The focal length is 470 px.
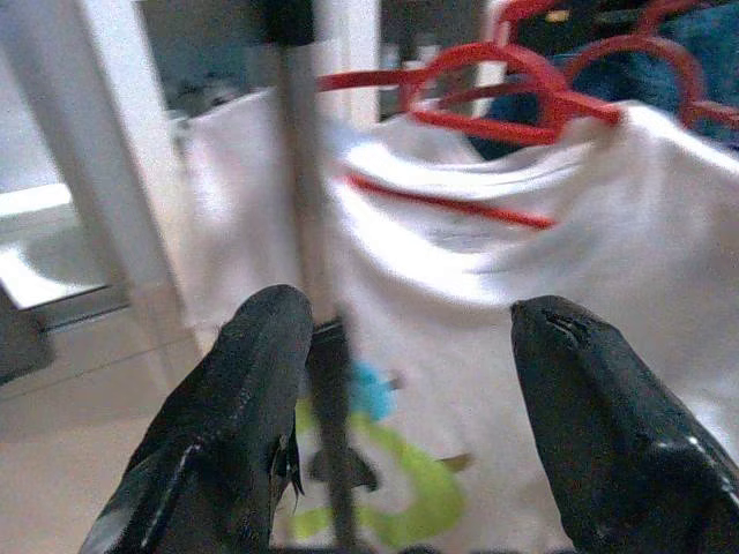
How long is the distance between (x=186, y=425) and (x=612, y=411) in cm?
5.7

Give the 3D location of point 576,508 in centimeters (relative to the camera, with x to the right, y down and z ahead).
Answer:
(3.1, 3.6, 7.2)

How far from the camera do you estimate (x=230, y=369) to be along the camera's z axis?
0.227 feet

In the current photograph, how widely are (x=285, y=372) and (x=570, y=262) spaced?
196 millimetres

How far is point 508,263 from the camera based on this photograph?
9.85 inches

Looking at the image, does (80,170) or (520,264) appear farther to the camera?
(80,170)

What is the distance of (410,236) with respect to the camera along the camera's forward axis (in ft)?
0.898

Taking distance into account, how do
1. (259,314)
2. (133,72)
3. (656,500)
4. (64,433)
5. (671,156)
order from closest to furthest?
(656,500), (259,314), (671,156), (133,72), (64,433)

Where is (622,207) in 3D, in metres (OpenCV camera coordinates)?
(0.117, -0.033, 0.221)

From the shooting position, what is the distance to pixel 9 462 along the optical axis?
2.847ft

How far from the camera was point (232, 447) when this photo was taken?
62 mm

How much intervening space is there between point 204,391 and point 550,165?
0.222 m

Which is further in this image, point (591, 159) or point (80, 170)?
point (80, 170)

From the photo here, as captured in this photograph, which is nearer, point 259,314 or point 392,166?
point 259,314

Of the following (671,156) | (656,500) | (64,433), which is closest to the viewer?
(656,500)

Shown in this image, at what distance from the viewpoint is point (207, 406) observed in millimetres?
63

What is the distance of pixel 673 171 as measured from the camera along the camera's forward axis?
0.208 m

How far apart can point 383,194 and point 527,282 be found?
93mm

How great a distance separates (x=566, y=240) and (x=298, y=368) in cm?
18.5

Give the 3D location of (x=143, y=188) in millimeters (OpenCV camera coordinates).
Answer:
(-349, -133, 709)

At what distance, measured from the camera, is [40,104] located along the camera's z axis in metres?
0.871

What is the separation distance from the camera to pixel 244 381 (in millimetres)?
67
